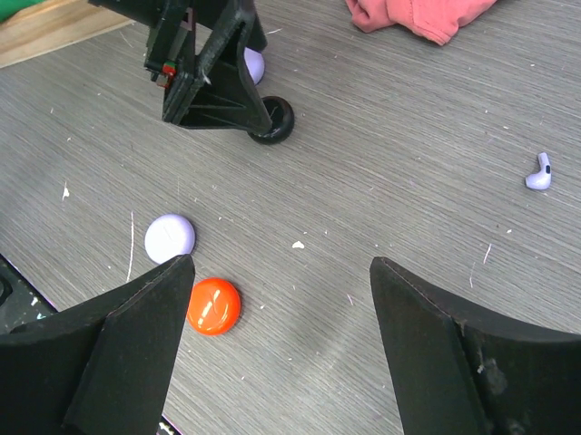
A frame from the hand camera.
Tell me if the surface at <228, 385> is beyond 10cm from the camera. Yes.
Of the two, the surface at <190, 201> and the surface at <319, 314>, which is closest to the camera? The surface at <319, 314>.
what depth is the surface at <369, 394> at Approximately 27.4cm.
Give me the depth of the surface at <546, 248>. Approximately 26.9cm.
